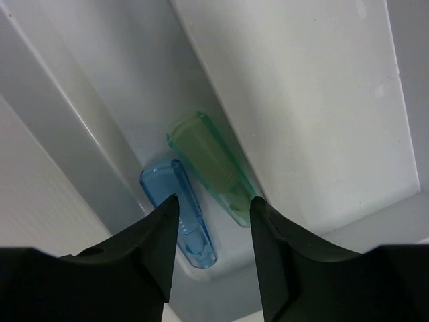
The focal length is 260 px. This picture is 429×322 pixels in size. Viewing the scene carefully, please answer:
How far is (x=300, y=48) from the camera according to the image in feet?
0.467

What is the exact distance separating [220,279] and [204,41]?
16.5 cm

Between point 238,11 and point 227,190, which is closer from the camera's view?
point 238,11

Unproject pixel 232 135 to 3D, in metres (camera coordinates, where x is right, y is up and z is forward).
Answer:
(0.008, 0.017, 0.159)

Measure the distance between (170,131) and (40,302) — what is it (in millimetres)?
121

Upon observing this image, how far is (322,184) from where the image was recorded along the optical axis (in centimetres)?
17.6

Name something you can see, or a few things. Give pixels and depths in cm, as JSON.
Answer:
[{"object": "tray", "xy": [302, 101], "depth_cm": 15.4}]

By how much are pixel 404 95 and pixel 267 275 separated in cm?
13.7

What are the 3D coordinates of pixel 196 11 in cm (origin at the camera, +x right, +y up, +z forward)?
(-1.2, 7.7, 13.2)

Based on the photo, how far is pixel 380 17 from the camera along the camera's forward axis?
0.139 meters

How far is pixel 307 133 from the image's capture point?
0.162 meters

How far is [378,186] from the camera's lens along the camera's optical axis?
180mm

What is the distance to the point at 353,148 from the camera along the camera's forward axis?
16.8cm

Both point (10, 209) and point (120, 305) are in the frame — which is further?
point (10, 209)

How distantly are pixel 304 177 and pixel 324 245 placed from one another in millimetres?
97

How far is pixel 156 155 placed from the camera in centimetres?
16.0

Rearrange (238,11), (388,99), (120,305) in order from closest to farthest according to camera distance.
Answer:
1. (120,305)
2. (238,11)
3. (388,99)

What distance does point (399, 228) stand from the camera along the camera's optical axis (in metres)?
0.172
